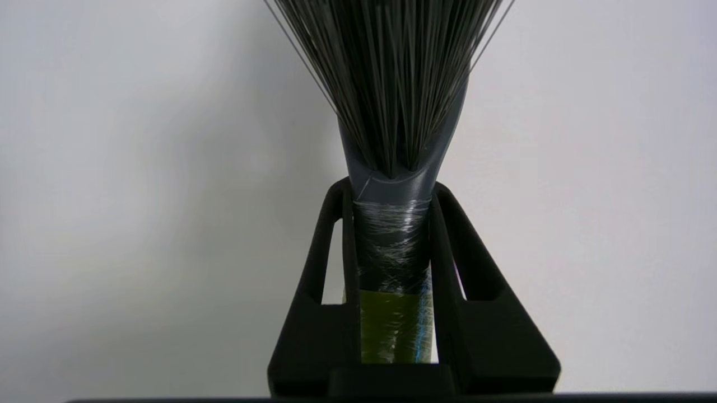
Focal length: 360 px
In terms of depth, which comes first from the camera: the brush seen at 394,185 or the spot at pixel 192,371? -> The brush seen at 394,185
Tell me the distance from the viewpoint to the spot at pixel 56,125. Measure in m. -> 0.224 meters
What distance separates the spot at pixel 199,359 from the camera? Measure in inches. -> 7.7 inches
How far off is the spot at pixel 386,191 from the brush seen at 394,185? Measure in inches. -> 0.1 inches
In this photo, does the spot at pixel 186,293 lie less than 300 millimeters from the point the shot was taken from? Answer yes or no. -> Yes
